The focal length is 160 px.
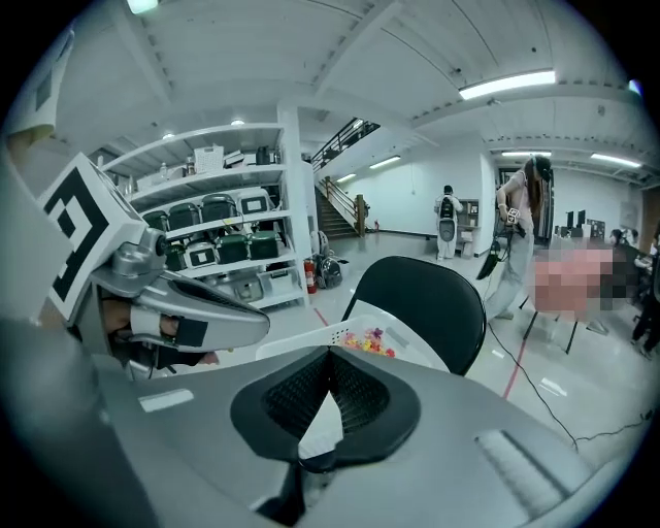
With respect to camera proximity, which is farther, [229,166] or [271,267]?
[271,267]

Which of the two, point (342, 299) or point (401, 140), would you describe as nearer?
point (342, 299)

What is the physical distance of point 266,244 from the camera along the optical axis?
1324mm

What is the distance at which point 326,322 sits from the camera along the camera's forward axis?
1.438m

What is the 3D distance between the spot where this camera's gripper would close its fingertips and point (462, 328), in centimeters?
32.9

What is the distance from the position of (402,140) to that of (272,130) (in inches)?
141.90

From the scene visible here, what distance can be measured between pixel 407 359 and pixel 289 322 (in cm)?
132.1

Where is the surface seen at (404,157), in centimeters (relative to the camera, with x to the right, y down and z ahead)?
(214.4, -324.6, 365.3)

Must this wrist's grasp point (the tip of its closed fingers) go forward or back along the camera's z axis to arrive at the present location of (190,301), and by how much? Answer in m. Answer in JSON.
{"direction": "back", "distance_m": 0.022}

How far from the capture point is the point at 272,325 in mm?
1440

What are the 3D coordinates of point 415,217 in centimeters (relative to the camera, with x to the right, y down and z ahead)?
(240.2, -150.3, 396.7)

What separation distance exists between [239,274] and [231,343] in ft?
5.569

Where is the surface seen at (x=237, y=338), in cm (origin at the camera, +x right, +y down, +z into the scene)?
(-7.3, 5.5, 10.8)

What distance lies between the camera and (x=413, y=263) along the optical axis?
42.1 centimetres

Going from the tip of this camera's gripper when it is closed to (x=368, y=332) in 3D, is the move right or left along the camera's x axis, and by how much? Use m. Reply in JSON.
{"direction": "right", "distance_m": 0.124}

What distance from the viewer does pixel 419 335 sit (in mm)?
355

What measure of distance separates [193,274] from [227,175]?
3.027 ft

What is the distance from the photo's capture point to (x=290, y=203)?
1698mm

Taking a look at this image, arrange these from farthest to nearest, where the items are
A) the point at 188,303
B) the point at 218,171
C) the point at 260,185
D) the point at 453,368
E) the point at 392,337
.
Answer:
the point at 260,185 > the point at 218,171 > the point at 392,337 > the point at 453,368 > the point at 188,303

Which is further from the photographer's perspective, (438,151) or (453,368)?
(438,151)

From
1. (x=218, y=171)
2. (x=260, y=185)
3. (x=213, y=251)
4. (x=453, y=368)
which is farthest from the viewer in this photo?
(x=260, y=185)

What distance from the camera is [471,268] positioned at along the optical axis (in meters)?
2.219

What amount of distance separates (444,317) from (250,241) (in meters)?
1.419

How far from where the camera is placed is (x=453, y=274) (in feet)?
1.026

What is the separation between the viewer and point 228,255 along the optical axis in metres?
1.289

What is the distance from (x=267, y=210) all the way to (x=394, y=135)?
12.015 feet

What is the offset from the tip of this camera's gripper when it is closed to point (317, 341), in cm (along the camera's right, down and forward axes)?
(-3.0, 15.3, 31.8)
